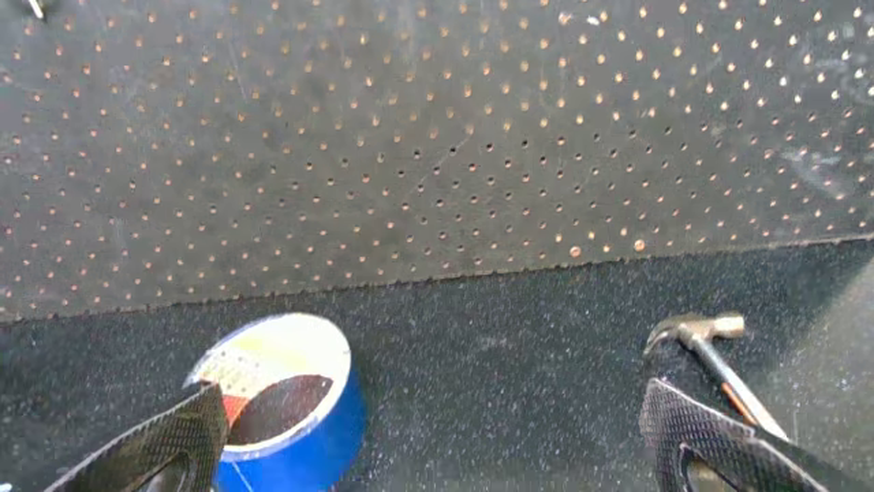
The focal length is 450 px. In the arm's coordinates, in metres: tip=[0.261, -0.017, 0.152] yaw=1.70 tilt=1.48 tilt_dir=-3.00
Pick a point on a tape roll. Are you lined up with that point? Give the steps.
Tape roll: pixel (277, 364)
Going straight down, the gripper lands: below the picture
Error right in the picture ~ -0.109 m
Error up in the picture ~ 0.122 m
Picture right, in the arm's axes = (cos(yaw), sin(yaw)) = (cos(1.70), sin(1.70)) = (-0.129, 0.992)
Picture up, in the arm's axes = (-sin(yaw), cos(yaw)) = (-0.992, -0.129)
Move = error right * picture right + error up * picture up = -0.109 * (-0.129, 0.992) + 0.122 * (-0.992, -0.129) = (-0.107, -0.124) m
Target = tip + move = (0.261, -0.017) + (-0.107, -0.124) = (0.154, -0.141) m
Length of the move = sqrt((-0.107)**2 + (-0.124)**2) = 0.164 m
Lined up (within 0.02 m)? 0.164 >= 0.02, so no
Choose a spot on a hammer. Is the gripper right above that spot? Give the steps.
Hammer: pixel (690, 328)
Going straight down, the gripper lands: below the picture
Error right in the picture ~ 0.147 m
Error up in the picture ~ 0.141 m
Picture right, in the arm's axes = (cos(yaw), sin(yaw)) = (cos(1.70), sin(1.70)) = (-0.129, 0.992)
Picture up, in the arm's axes = (-sin(yaw), cos(yaw)) = (-0.992, -0.129)
Move = error right * picture right + error up * picture up = 0.147 * (-0.129, 0.992) + 0.141 * (-0.992, -0.129) = (-0.159, 0.128) m
Target = tip + move = (0.261, -0.017) + (-0.159, 0.128) = (0.102, 0.111) m
Length of the move = sqrt((-0.159)**2 + 0.128**2) = 0.204 m
Lined up (within 0.02 m)? 0.204 >= 0.02, so no
